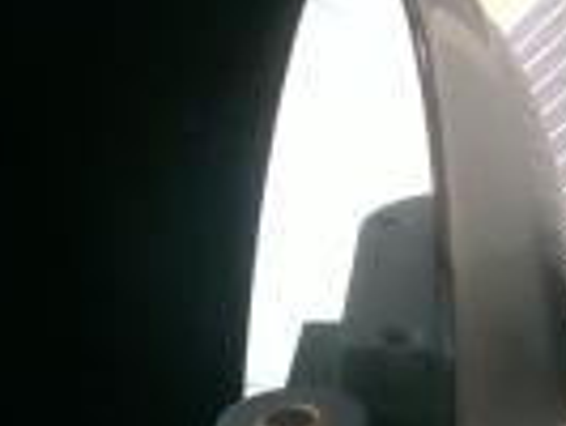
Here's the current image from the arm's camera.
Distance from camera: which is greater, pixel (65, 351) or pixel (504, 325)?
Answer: Pixel (65, 351).
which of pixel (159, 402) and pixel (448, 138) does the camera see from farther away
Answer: Pixel (159, 402).
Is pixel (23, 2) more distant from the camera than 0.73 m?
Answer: Yes.
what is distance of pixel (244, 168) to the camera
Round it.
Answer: 1.5 m.
